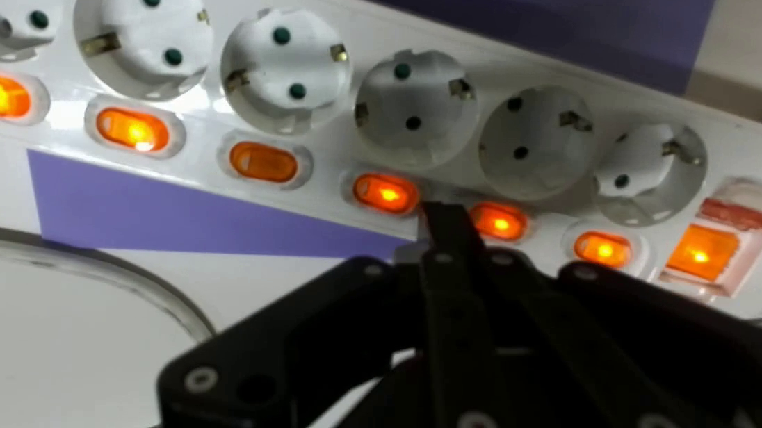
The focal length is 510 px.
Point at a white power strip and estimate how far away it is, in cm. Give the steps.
Position in the image: (463, 100)
Endpoints: (323, 218), (375, 4)
Size in pixels = sqrt((375 - 323)^2 + (218 - 4)^2) = 220 px
Physical size ≈ 7.3 cm
Depth = focal length * physical size / size in pixels = 510 * 7.3 / 220 = 16.9 cm
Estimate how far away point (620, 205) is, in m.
0.191
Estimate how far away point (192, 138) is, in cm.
16.3
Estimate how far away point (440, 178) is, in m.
0.172
